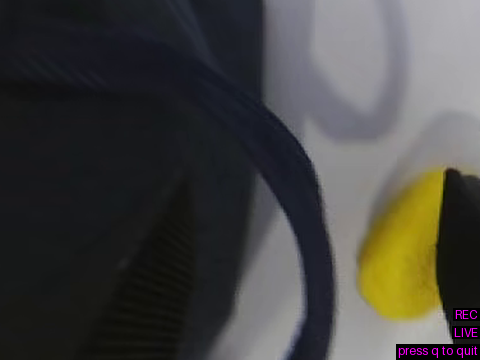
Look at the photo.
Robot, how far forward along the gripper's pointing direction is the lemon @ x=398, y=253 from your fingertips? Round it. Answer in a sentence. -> The approach depth from the fingertips to the lemon @ x=398, y=253 is about 12 cm.
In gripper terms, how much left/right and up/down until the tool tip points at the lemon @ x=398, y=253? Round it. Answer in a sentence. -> Getting the TCP in line with the lemon @ x=398, y=253 takes 4 cm to the right and 11 cm down.
